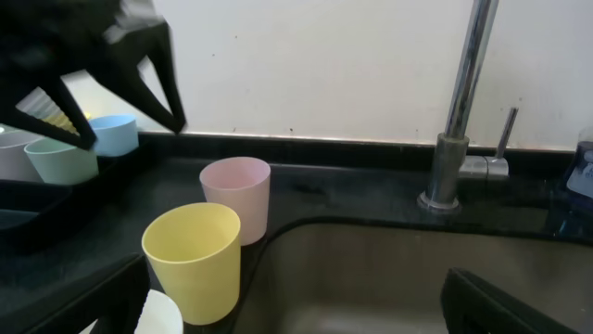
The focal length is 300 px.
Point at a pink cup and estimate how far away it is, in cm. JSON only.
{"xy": [235, 200], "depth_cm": 30.8}
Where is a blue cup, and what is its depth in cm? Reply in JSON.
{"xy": [117, 133], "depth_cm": 47.7}
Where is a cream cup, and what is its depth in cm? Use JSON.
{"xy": [167, 319], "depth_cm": 16.9}
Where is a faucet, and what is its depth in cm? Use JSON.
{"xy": [460, 110], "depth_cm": 36.8}
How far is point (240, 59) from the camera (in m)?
0.478
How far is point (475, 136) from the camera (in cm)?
48.1
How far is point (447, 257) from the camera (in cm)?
34.4
